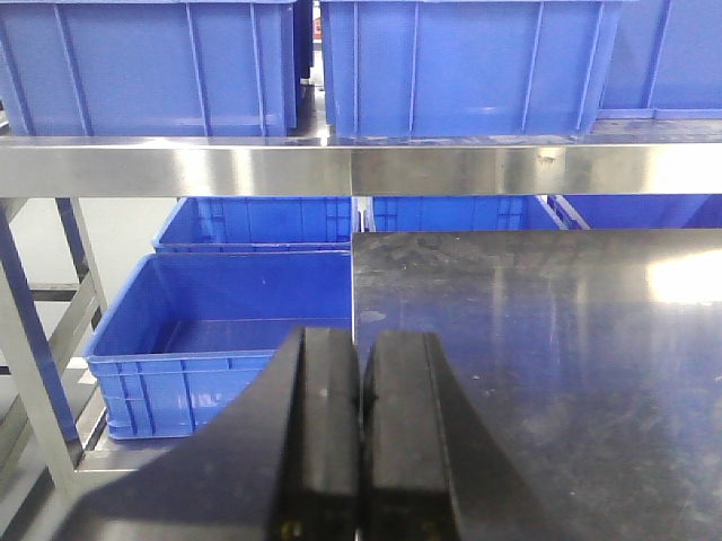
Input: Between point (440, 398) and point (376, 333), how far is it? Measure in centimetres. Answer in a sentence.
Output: distance from point (376, 333) to point (440, 398) is roughly 37.1 cm
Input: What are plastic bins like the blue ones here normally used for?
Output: Storing and carrying items
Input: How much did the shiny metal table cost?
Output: Can't tell from the photo.
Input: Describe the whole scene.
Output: A dark gripper reaches in from the bottom of the view over a shiny metal surface. An empty blue plastic bin sits to the left, with more blue bins behind it. A metal shelf runs across the upper part of the view and holds a row of blue containers.
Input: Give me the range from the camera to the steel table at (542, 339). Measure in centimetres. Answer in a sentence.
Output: Relative to the camera, the steel table at (542, 339) sits at a depth of 45.2 cm.
